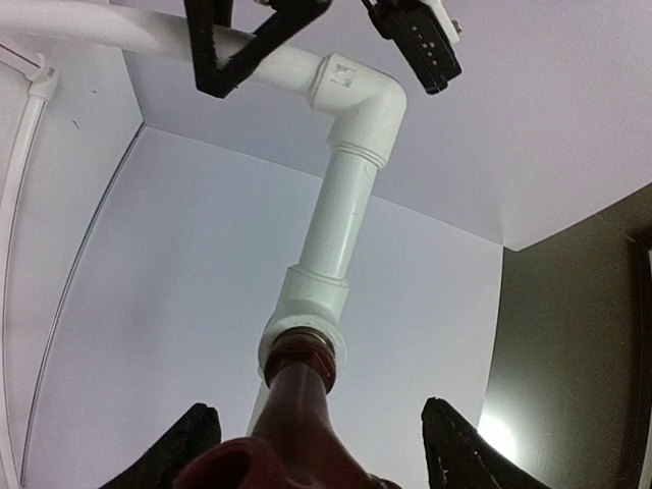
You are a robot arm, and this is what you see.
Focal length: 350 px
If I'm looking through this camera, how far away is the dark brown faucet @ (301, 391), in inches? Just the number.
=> 3.9
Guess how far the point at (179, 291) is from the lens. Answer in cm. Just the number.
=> 61.9
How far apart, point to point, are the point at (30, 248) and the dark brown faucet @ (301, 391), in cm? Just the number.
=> 52.2
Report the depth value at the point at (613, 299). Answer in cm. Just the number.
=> 108.2
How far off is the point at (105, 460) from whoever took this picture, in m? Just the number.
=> 0.488
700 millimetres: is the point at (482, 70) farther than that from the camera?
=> nope
